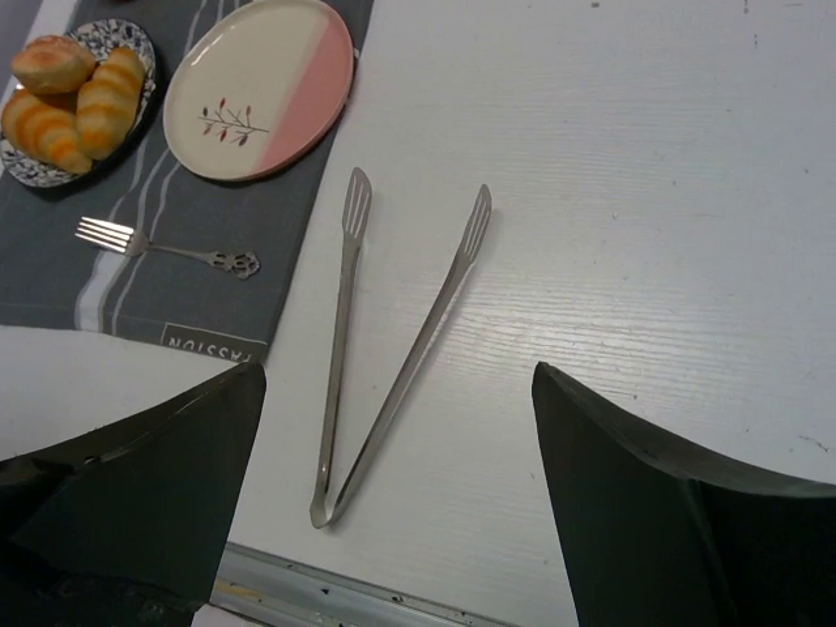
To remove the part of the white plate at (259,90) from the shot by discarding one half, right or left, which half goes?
Left.

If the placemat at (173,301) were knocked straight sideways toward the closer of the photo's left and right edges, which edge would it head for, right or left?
Left.

